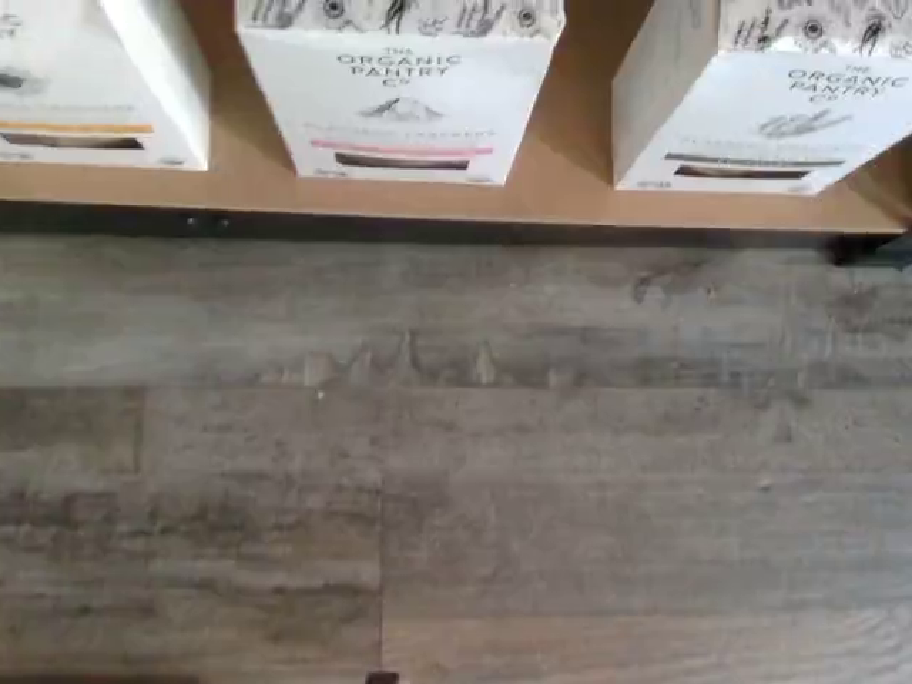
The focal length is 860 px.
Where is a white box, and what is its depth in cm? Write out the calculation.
Pixel: (385, 89)
Edges: (264, 92), (537, 92)
Size in the image = 537 - 264 = 273 px
Actual size ≈ 11.7 cm
Distance from the camera = focal length × actual size / size in the image = 860 × 11.7 / 273 = 36.9 cm
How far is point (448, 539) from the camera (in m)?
0.541
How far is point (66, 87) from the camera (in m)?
0.382
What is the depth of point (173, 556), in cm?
52.8
